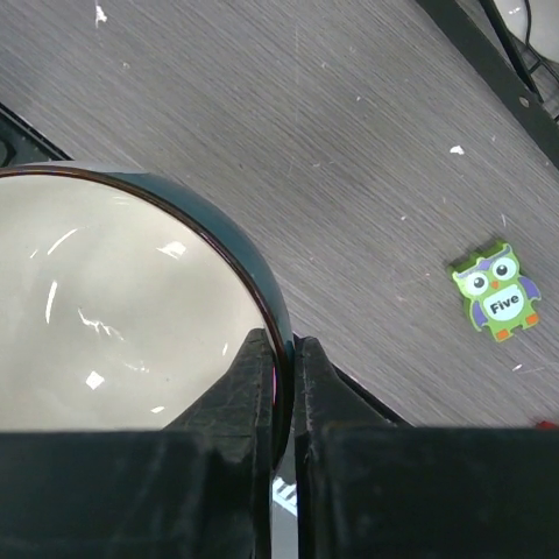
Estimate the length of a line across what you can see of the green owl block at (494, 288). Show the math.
Physical size ≈ 6.7 cm
Endpoints: (477, 253), (515, 328)
Size in the image = sqrt((515 - 477)^2 + (328 - 253)^2) = 84 px
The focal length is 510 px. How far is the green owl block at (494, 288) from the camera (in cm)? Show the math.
Depth = focal length * physical size / size in the image = 510 * 6.7 / 84 = 40.7 cm
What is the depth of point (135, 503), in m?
0.03
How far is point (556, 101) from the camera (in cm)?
36.1
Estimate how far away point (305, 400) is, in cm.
9.3
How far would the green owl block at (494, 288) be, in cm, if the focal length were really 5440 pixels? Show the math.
Depth = focal length * physical size / size in the image = 5440 * 6.7 / 84 = 433.9 cm
